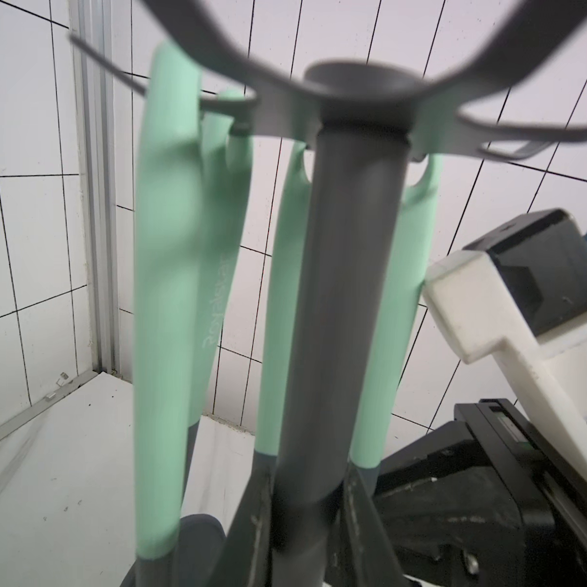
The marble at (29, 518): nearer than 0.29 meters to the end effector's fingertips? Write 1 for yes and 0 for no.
0
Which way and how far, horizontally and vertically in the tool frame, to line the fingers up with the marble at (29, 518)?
left 0.287 meters, down 0.260 meters
